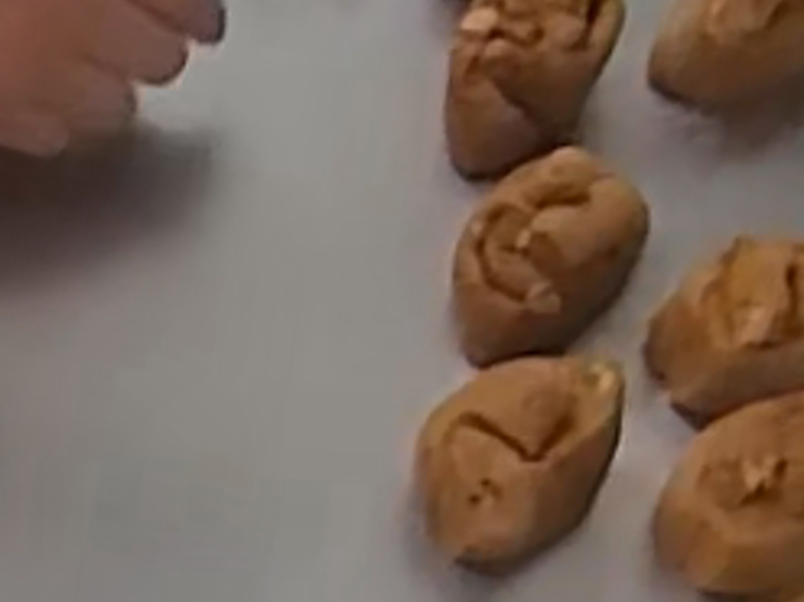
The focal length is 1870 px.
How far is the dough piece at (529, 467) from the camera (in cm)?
54.1
